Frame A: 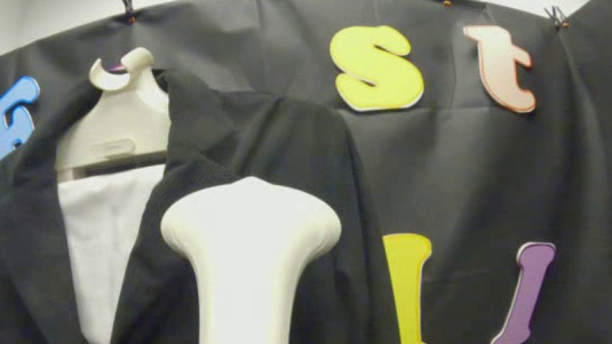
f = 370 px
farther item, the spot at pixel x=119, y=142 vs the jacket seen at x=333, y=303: The spot at pixel x=119, y=142
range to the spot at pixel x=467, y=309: 26.3 inches
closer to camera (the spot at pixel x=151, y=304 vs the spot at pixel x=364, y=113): The spot at pixel x=151, y=304
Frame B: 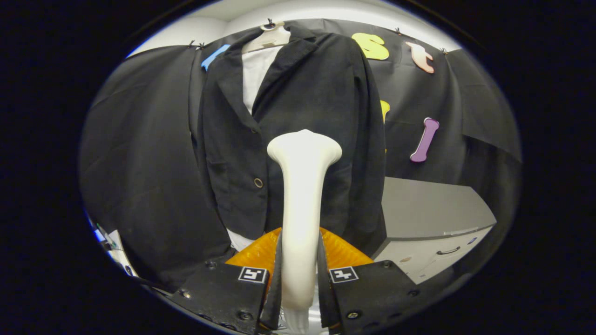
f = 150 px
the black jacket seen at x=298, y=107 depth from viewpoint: 9.4 inches
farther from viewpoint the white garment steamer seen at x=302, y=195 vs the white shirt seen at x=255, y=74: The white shirt
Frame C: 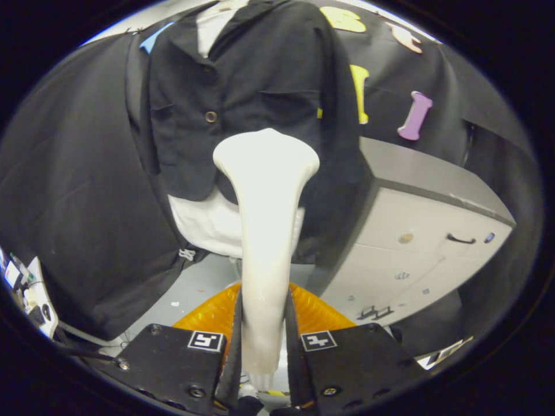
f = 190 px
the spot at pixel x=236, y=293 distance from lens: 4.7 inches
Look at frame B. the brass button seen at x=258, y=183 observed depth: 11.1 inches
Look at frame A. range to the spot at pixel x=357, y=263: 10.6 inches
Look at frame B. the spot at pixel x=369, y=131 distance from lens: 9.9 inches
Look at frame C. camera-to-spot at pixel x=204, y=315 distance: 3.3 inches
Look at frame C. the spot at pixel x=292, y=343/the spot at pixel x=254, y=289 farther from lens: The spot at pixel x=254, y=289
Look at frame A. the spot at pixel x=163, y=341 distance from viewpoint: 9.3 inches
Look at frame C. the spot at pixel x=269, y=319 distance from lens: 3.9 inches
